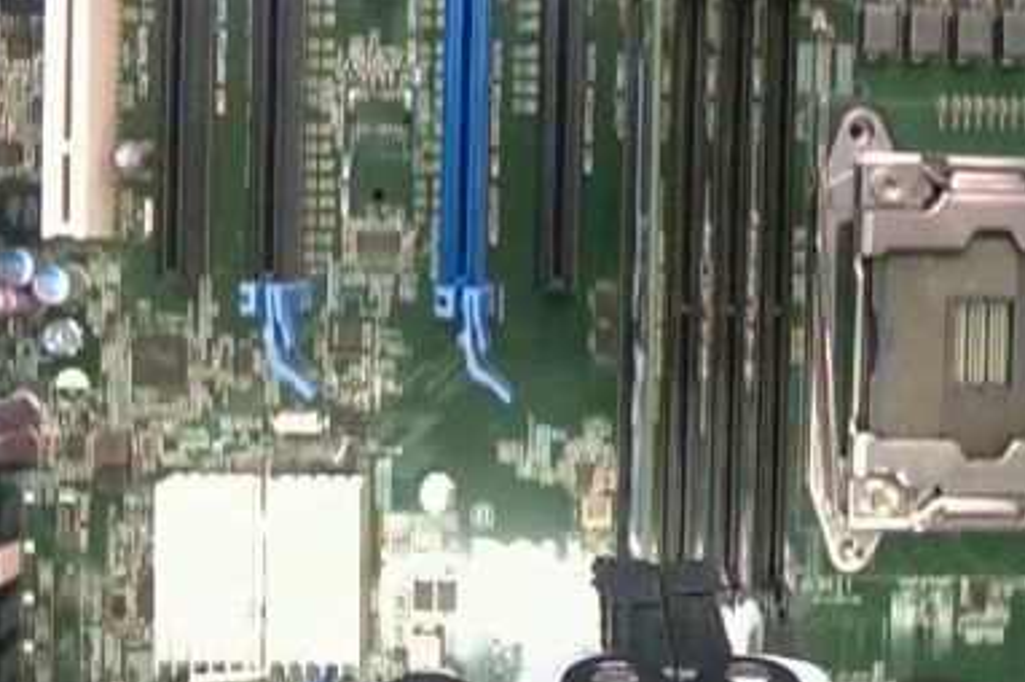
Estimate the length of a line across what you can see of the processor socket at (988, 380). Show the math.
Actual size ≈ 8.3 cm
Edges: (988, 159), (988, 530)
Size in the image = 530 - 159 = 371 px
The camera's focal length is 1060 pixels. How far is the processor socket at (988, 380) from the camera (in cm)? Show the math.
Depth = focal length * actual size / size in the image = 1060 * 8.3 / 371 = 23.7 cm
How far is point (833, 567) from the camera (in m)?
0.240
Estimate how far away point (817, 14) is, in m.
0.238
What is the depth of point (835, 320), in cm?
23.7
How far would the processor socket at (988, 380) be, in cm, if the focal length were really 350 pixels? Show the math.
Depth = focal length * actual size / size in the image = 350 * 8.3 / 371 = 7.8 cm
